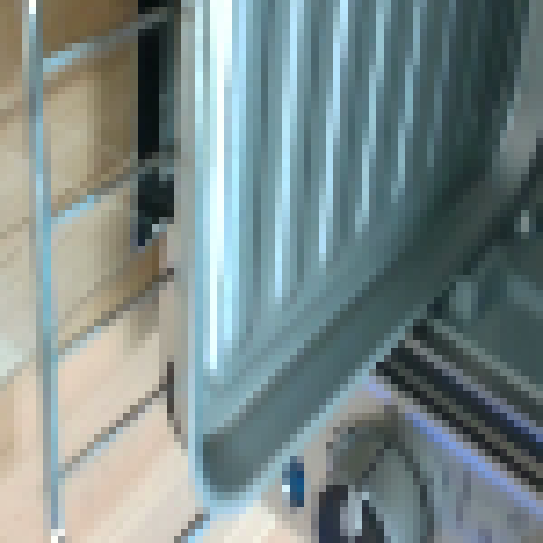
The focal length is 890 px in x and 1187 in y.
**what is distance of the tray located at (387, 47) to the camera
I need it in inches. Number only.**
10.6

**Straight-line distance, the tray located at (387, 47) to the point at (445, 47), in inches? Number only.**
1.5

**What's the distance from my viewpoint to the point at (285, 351), in inches? Number only.**
10.3

**What depth does the camera see the point at (126, 257) at, in inches? Number only.**
13.6

**Which sits further from the lens, the point at (97, 307) or the point at (343, 126)?**
point at (97, 307)

